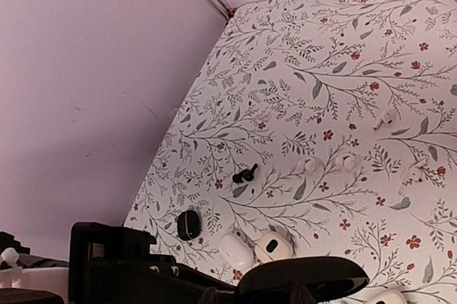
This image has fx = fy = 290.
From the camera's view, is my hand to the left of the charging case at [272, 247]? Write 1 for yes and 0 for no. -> 1
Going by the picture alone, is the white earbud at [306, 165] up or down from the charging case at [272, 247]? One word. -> up
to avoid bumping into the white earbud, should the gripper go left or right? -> left
